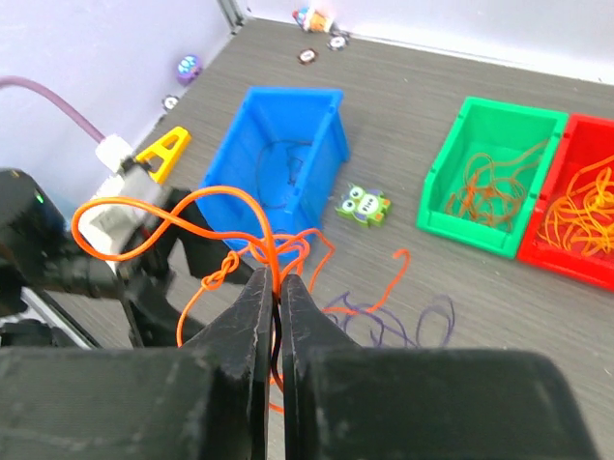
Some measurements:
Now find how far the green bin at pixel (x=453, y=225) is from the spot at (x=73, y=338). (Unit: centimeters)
roughly 59.5 cm
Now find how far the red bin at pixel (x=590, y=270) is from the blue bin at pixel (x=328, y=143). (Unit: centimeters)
roughly 34.6 cm
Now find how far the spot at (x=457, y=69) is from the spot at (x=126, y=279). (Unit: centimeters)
roughly 62.3 cm
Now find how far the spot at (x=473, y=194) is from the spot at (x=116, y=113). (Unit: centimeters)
roughly 69.6 cm
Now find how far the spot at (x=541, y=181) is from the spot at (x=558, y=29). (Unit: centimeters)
roughly 27.8 cm
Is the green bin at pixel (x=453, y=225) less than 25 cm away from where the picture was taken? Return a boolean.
False
